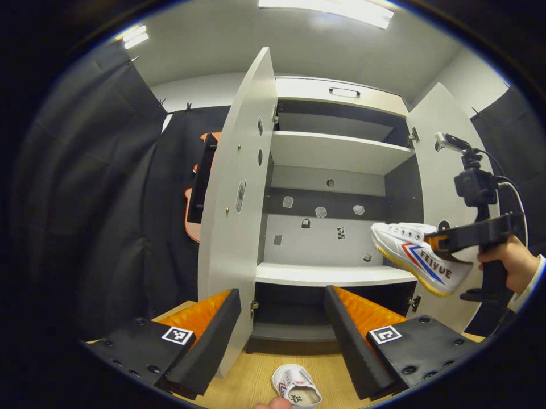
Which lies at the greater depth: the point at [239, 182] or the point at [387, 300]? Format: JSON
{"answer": "point at [387, 300]"}
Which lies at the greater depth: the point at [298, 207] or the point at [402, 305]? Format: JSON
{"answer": "point at [298, 207]"}
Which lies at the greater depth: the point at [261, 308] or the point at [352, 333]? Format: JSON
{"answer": "point at [261, 308]"}
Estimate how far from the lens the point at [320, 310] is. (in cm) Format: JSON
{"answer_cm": 56.7}
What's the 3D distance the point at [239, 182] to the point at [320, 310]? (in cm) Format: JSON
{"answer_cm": 62.4}
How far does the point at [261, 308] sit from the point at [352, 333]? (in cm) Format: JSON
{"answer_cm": 62.7}
